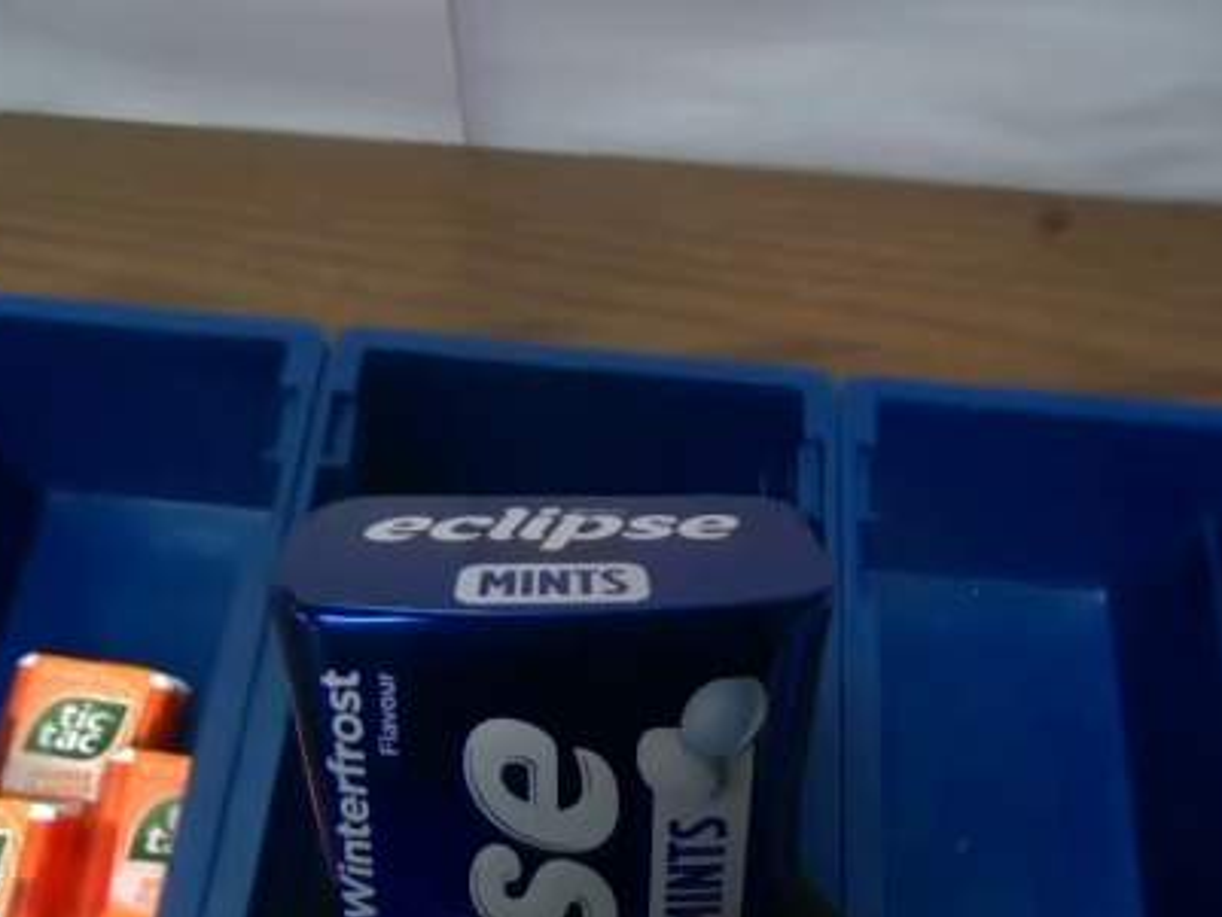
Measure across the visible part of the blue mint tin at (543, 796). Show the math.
Actual span ~ 3.3 cm
Edge pixels: (312, 796), (793, 796)
Apparent span = 793 - 312 = 481 px
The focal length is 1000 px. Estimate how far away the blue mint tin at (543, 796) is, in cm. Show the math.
Distance = focal length * actual span / apparent span = 1000 * 3.3 / 481 = 6.9 cm
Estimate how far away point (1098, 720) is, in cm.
24.7
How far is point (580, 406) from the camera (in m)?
0.203
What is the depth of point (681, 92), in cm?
28.3
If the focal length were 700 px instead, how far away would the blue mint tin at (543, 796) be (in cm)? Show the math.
Distance = focal length * actual span / apparent span = 700 * 3.3 / 481 = 4.8 cm
